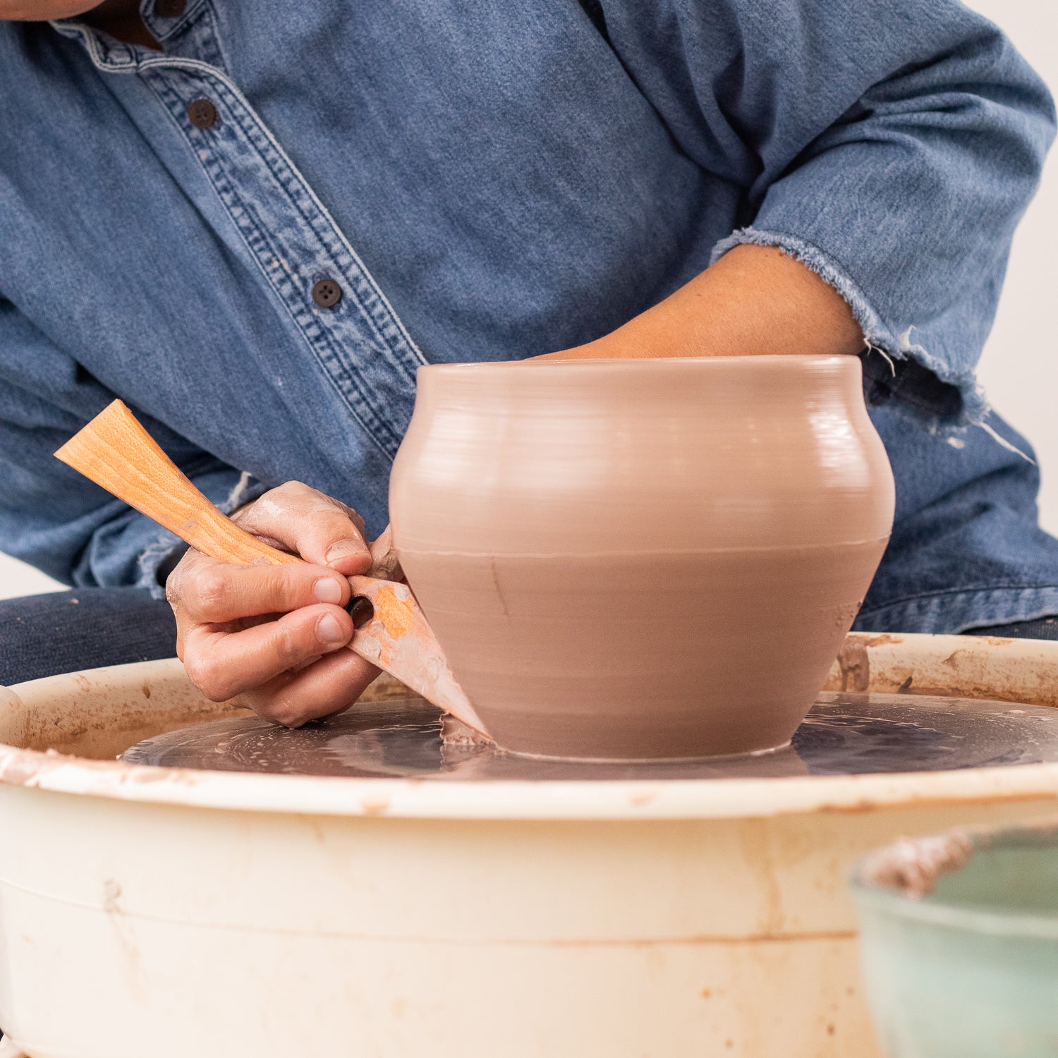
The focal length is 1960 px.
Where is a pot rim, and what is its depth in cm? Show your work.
Location: (647, 362)
Opposite edges: (418, 368), (856, 359)
Size in pixels = √((856 - 418)² + (368 - 359)²) = 438 px
Physical size ≈ 15.2 cm
Depth = focal length · physical size / size in pixels = 1960 · 15.2 / 438 = 68.0 cm
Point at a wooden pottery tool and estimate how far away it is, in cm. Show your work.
Location: (230, 543)
Opposite edges: (80, 432), (487, 733)
Size in pixels = √((487 - 80)² + (733 - 432)²) = 506 px
Physical size ≈ 21.3 cm
Depth = focal length · physical size / size in pixels = 1960 · 21.3 / 506 = 82.5 cm
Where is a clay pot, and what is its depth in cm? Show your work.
Location: (643, 546)
Opposite edges: (398, 550), (884, 537)
Size in pixels = √((884 - 398)² + (550 - 537)²) = 486 px
Physical size ≈ 17.0 cm
Depth = focal length · physical size / size in pixels = 1960 · 17.0 / 486 = 68.6 cm
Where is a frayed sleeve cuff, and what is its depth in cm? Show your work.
Location: (882, 344)
Opposite edges: (744, 228), (979, 424)
Size in pixels = √((979 - 744)² + (424 - 228)²) = 306 px
Physical size ≈ 15.2 cm
Depth = focal length · physical size / size in pixels = 1960 · 15.2 / 306 = 97.4 cm
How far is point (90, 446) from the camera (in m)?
0.82
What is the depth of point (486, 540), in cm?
68.7
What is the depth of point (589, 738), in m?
0.71
